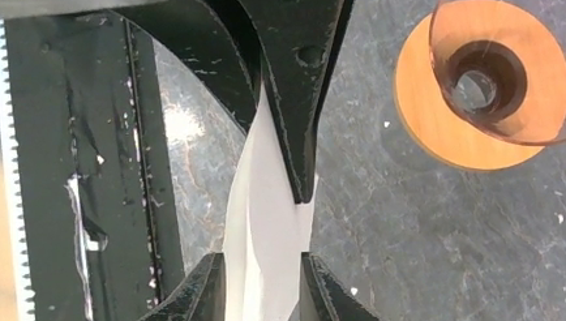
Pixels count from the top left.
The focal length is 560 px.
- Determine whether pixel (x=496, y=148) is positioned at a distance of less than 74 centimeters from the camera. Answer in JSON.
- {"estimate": true}
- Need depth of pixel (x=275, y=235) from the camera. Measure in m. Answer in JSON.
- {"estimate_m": 0.189}
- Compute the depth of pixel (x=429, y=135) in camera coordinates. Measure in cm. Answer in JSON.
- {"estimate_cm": 38.1}
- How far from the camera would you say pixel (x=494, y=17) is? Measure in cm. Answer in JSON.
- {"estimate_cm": 39.7}
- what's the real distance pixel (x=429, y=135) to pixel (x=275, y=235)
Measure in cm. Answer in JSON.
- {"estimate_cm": 22.0}
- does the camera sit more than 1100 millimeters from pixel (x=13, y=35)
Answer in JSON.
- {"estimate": false}
